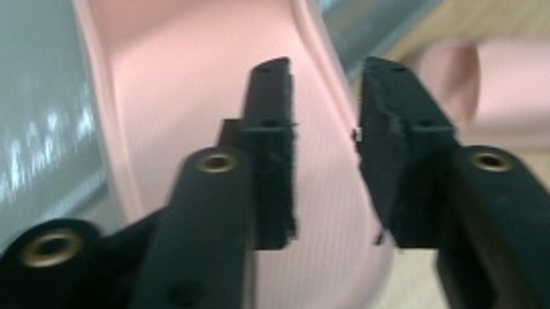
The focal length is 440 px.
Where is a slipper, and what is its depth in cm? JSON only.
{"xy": [528, 95], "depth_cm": 35.5}
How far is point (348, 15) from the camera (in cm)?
44.1
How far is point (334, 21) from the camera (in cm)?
43.6
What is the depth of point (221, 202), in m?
0.07
